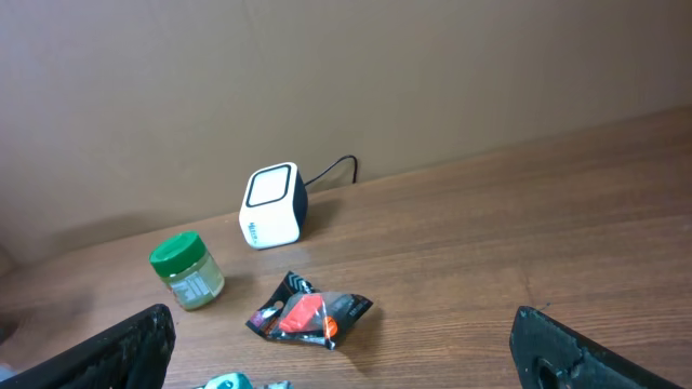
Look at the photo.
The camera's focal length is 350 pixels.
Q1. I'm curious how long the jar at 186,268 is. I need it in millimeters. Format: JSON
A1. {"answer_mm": 98}

